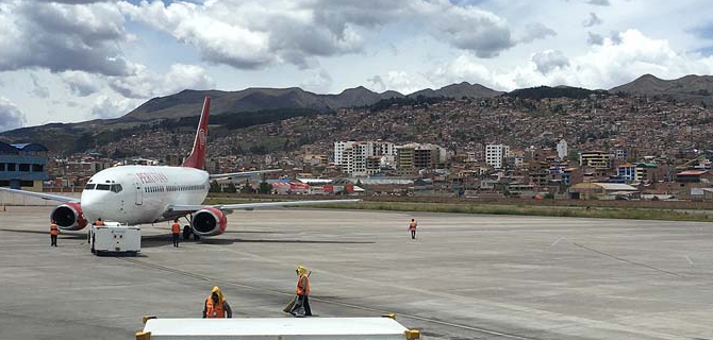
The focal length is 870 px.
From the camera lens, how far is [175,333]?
900 centimetres

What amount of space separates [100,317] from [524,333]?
10150 mm

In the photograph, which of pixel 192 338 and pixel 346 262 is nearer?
pixel 192 338

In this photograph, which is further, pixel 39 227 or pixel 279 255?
pixel 39 227

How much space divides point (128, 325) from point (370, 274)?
14107 mm

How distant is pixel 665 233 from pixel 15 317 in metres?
53.4

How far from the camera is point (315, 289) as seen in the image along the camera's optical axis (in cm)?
2803

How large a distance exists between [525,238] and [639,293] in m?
27.0

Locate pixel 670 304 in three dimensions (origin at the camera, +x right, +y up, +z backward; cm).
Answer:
(925, -395, -2623)

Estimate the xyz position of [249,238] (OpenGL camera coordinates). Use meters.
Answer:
(-6.36, -4.07, -51.97)

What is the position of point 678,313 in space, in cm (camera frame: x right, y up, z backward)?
(874, -391, -2422)

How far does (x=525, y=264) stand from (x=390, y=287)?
1124cm

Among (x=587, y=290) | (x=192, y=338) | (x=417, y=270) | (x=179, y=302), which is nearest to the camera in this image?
(x=192, y=338)

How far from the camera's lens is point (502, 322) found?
22.1 meters

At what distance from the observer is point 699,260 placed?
41.8 metres

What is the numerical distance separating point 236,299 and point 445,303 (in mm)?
5995

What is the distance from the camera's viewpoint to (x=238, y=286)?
93.0 feet

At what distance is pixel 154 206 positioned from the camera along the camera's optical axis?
4597cm

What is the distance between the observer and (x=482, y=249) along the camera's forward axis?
4660 centimetres

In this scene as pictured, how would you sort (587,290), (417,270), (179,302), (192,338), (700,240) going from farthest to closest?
(700,240)
(417,270)
(587,290)
(179,302)
(192,338)

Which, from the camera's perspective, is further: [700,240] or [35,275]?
[700,240]

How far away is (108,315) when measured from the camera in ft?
71.3

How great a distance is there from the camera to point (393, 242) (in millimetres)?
50580
